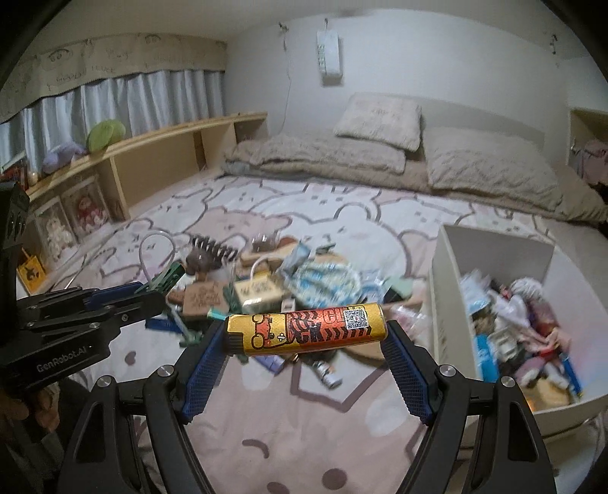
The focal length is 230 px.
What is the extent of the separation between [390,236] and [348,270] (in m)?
0.22

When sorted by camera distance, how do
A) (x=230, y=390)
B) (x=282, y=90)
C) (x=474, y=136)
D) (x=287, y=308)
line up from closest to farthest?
(x=230, y=390) < (x=287, y=308) < (x=474, y=136) < (x=282, y=90)

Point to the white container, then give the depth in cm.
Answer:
[445, 304], 23.5 cm

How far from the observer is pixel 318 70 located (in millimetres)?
1001

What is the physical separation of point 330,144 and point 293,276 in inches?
30.38

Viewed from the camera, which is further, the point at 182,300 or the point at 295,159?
the point at 295,159

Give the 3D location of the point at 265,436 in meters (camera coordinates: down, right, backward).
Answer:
(0.181, -0.043, -0.191)

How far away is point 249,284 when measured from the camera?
1.114ft

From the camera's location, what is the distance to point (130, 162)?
768 millimetres

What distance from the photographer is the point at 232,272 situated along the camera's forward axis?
396 millimetres

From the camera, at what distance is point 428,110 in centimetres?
92.1

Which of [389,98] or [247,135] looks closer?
[389,98]

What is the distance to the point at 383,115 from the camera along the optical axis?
0.86 meters

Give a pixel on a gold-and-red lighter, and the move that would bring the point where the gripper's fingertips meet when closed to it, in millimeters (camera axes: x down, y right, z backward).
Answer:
[304, 329], offset (-6, -2, 28)

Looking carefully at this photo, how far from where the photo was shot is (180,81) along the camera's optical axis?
89.0cm

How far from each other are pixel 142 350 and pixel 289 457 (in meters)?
0.26

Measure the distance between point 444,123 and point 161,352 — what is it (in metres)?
1.43

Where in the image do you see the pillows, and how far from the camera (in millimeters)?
[490,167], 650 millimeters

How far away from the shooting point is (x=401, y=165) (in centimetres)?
81.8

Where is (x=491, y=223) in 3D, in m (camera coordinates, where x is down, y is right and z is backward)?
(-0.115, 0.563, -0.543)
